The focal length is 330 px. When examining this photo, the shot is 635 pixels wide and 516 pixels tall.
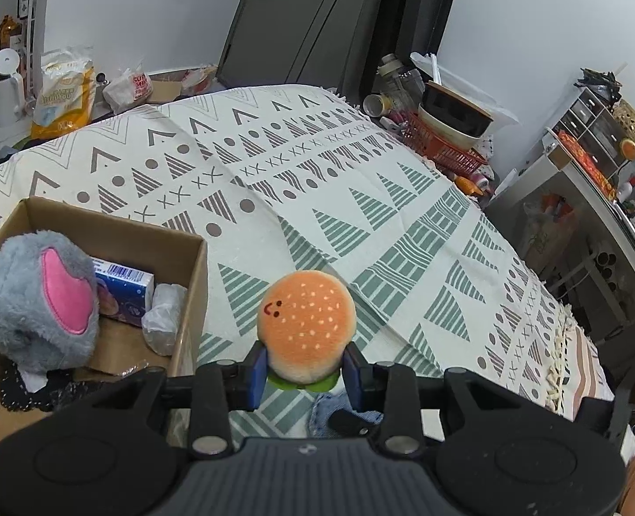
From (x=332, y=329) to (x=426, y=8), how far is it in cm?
91.0

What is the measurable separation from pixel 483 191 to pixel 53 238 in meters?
0.81

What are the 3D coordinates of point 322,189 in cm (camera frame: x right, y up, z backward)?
(0.7, 9.1, -43.1)

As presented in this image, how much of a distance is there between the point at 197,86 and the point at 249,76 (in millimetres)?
254

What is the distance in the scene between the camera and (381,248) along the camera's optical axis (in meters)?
0.40

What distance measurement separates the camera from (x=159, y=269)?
8.35 inches

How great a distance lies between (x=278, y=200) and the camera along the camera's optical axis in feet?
1.27

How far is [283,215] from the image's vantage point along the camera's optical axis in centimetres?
37.4

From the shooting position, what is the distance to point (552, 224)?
2.430ft

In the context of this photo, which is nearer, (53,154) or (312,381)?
(312,381)

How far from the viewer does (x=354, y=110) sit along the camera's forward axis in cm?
64.6

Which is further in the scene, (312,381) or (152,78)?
(152,78)

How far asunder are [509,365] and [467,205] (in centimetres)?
32.4

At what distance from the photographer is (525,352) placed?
402mm

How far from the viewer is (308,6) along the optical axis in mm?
1024

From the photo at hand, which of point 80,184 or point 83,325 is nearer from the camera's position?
point 83,325

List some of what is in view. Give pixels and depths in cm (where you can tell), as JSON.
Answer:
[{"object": "blue carton", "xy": [125, 292], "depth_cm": 19.9}, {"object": "cardboard box", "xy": [195, 294], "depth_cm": 17.5}, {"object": "white kettle", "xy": [5, 91]}, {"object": "plush hamburger", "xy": [308, 325], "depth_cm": 13.3}]

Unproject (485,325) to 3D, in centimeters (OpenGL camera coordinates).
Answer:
(22.0, -8.6, -38.4)
